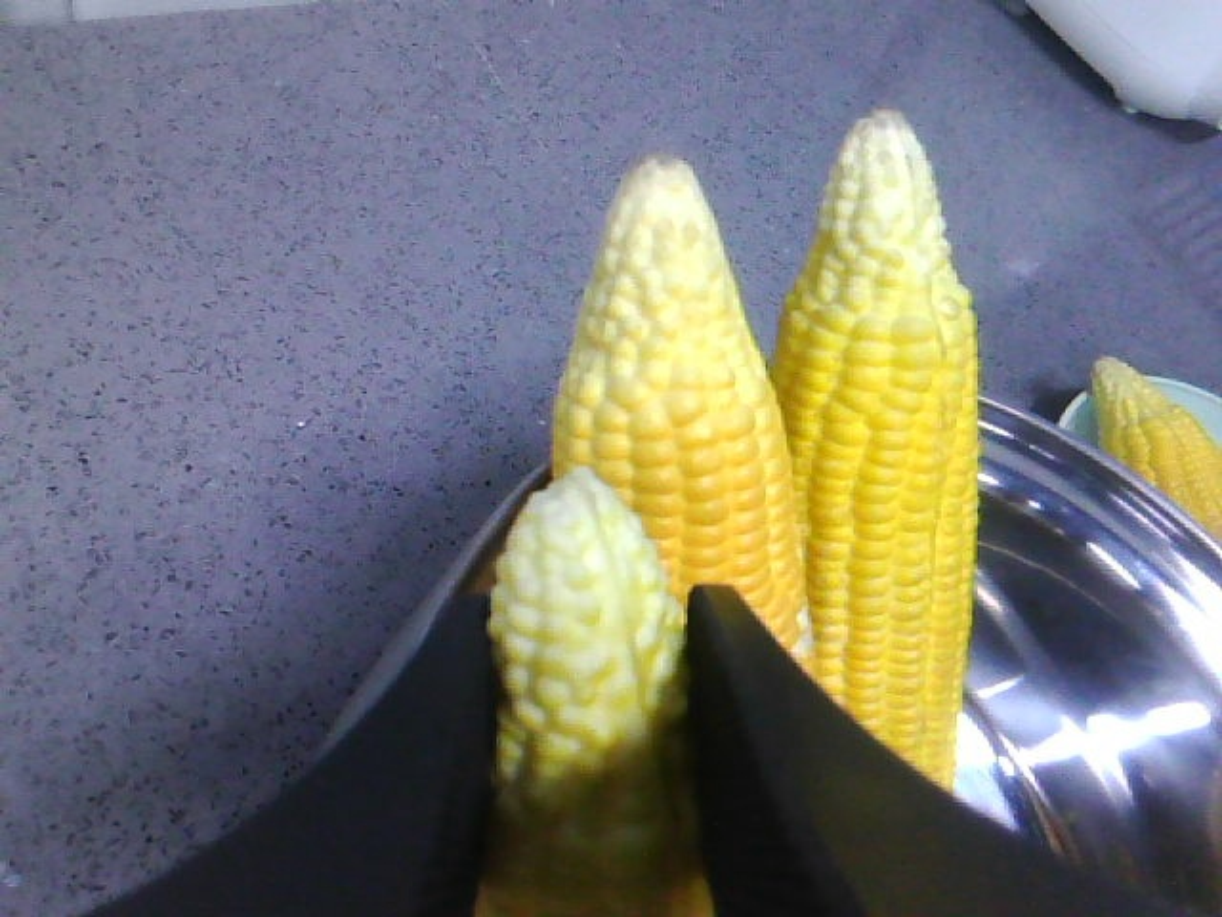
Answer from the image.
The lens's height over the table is two hundred ninety millimetres.
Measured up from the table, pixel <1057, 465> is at one hundred thirty-one millimetres.
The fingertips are one hundred seventy-nine millimetres off the table.
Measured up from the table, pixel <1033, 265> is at zero millimetres.
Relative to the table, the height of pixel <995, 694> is seventy-three millimetres.
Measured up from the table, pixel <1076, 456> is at one hundred thirty-four millimetres.
